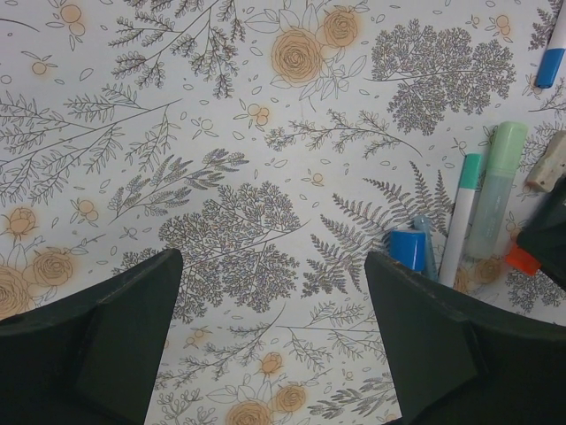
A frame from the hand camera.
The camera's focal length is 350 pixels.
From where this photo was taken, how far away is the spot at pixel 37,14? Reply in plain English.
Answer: The camera is 228 mm from the spot at pixel 37,14.
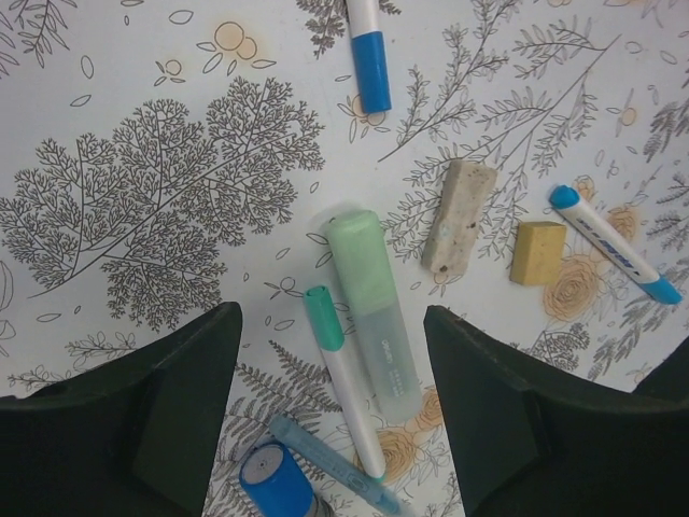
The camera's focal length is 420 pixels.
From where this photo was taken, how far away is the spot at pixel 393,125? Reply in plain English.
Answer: The camera is 189 mm from the spot at pixel 393,125.
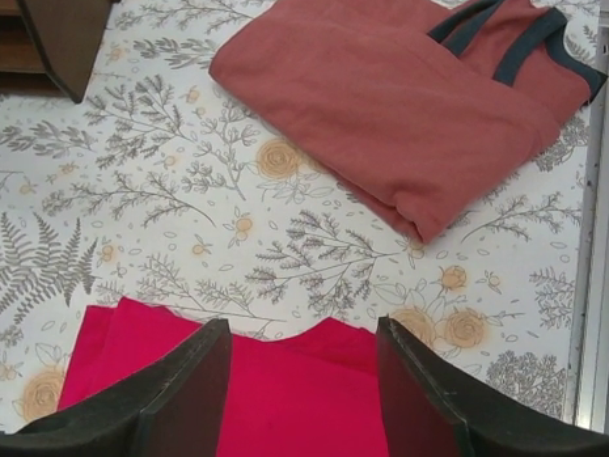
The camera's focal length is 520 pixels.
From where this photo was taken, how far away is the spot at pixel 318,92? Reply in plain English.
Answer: The camera is 429 mm from the spot at pixel 318,92.
